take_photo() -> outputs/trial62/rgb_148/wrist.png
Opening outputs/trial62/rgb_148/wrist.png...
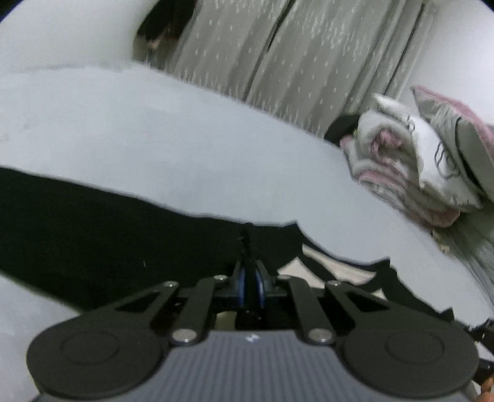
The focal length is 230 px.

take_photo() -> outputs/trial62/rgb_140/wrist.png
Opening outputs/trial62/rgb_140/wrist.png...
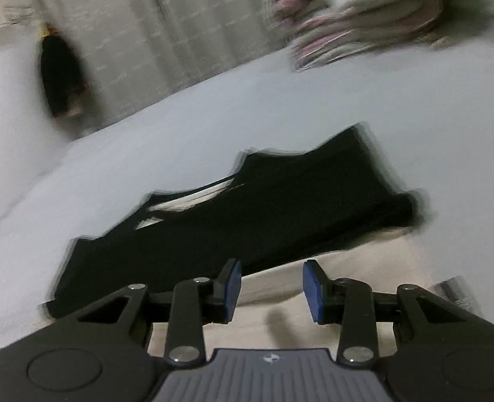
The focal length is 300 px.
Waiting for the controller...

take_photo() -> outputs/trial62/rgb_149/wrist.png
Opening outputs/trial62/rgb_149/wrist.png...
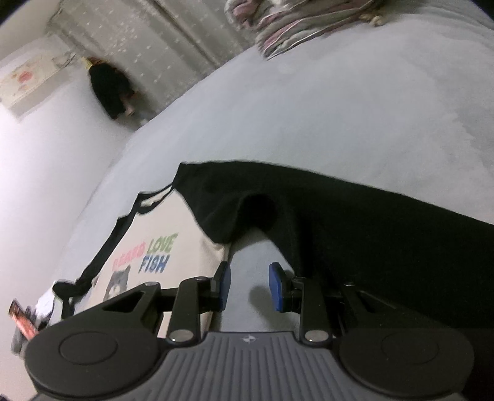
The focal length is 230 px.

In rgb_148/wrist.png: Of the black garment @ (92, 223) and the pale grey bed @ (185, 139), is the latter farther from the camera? Yes
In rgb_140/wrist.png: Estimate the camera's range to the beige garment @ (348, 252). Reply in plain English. About 0.198 metres from the camera.
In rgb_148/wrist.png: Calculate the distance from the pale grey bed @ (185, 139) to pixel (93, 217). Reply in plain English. The distance is about 0.277 metres.
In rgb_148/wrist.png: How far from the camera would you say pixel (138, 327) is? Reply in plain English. Around 0.059 metres.
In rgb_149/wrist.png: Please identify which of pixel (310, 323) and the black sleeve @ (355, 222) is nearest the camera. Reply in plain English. Pixel (310, 323), I think.
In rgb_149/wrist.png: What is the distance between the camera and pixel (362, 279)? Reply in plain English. It's roughly 0.118 metres from the lens.
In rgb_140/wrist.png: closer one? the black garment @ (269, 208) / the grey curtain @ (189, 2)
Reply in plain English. The black garment is closest.
